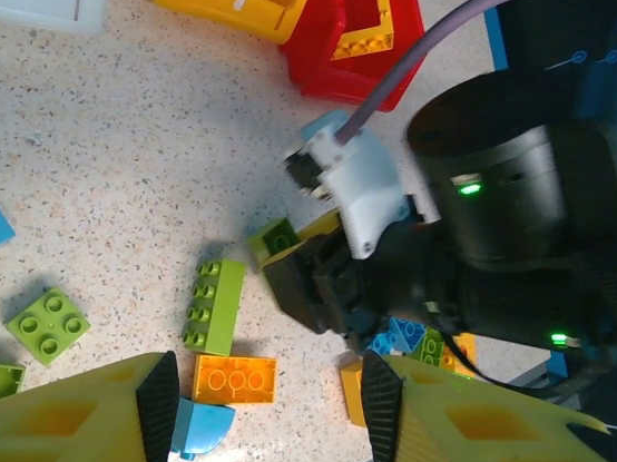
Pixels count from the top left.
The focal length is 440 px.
**Q: lateral offset of the green brick at x=209, y=331 from the end effector's fingertips. Measure in cm. No need to be exact. Tell me briefly.**
Roughly 4 cm left.

**Is the blue lego at x=202, y=429 at a distance of less than 30 cm from the tips of the gripper fingers?**
yep

**Can you tell how far the green brick at x=209, y=331 is from the camera, in cm? No need to be exact. Tell me briefly.**
Around 28 cm.

